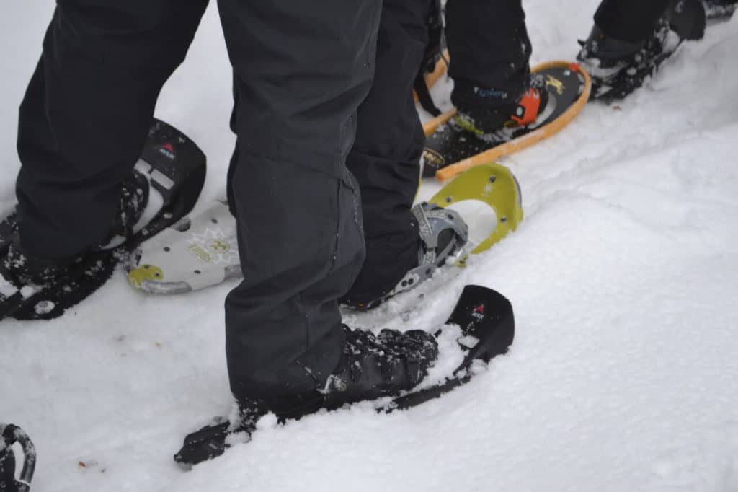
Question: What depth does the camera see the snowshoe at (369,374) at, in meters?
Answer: I'd estimate 1.159 m.

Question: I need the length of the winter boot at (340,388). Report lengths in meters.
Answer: 0.331 m end to end.

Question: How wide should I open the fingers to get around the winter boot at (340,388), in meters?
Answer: Something like 0.095 m.

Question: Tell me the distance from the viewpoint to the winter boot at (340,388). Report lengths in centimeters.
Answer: Roughly 113.7 cm from the viewpoint.

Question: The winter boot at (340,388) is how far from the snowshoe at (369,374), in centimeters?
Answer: That's roughly 4.2 cm.

